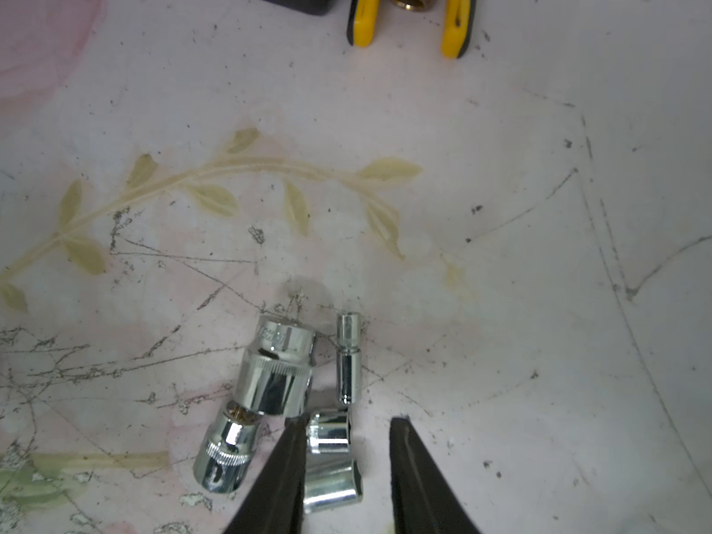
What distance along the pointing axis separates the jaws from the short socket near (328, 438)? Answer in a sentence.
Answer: Counting only the direction the gripper points, the short socket near (328, 438) is ahead of the jaw tips by 23 millimetres.
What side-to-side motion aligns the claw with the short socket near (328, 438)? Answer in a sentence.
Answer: Laterally, the short socket near (328, 438) lies away from the gripper tips by 8 millimetres left.
